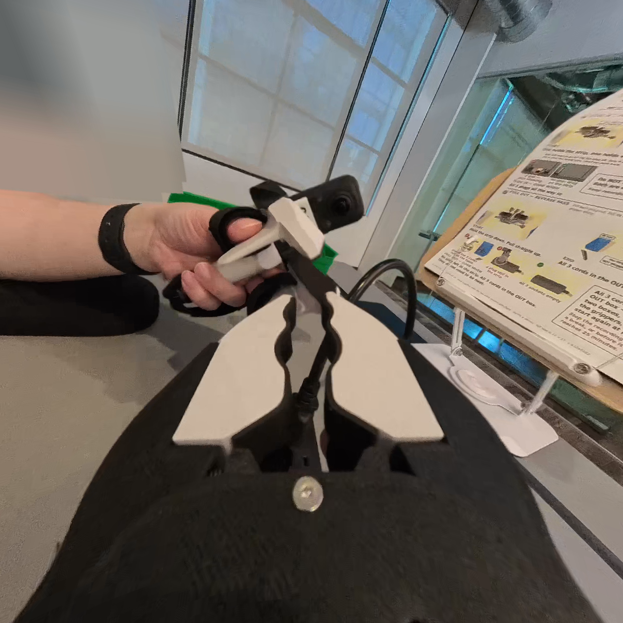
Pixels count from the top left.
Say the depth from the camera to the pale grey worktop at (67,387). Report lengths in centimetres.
Roughly 21.6 cm.
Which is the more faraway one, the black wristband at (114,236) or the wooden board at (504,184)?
I'd go with the wooden board.
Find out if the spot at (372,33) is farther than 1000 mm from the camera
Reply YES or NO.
YES
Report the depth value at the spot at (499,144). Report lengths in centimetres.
Maybe 374.5 cm.
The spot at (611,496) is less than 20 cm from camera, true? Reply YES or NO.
NO
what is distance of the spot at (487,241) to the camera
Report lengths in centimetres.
The camera is 39.8 cm from the spot at (487,241).
